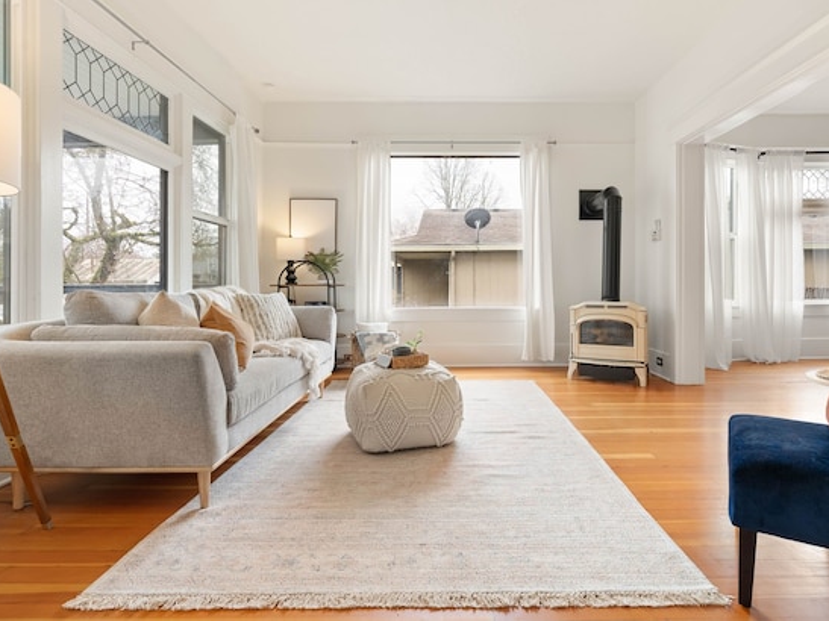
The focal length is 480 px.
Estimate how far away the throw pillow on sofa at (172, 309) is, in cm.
241.4
